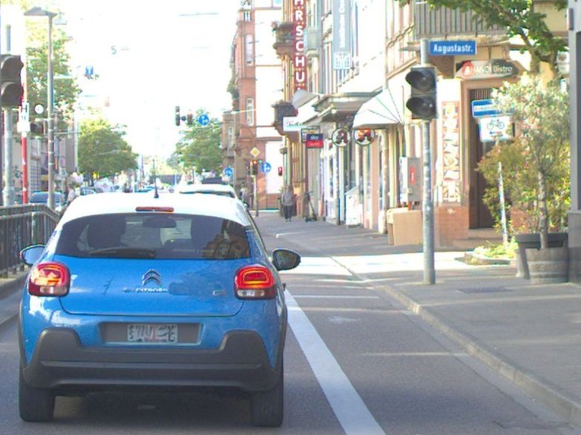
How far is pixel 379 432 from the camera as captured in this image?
1568 centimetres

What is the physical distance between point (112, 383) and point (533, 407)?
11.7ft

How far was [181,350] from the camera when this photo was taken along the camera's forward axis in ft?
50.4

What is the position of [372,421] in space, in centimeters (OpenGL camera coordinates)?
(53, -130, -1633)

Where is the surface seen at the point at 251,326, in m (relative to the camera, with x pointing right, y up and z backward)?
(-0.24, -0.66, -15.38)

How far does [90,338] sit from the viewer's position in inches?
600

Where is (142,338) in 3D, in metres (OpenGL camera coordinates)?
(-0.90, -0.72, -15.33)

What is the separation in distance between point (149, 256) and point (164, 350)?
0.57m

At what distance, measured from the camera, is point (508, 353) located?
2170 centimetres

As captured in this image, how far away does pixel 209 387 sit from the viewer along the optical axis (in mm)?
16082

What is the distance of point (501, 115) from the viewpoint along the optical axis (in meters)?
46.4

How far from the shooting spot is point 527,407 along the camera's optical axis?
696 inches

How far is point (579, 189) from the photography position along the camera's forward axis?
39497 millimetres

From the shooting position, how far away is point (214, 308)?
15.3m
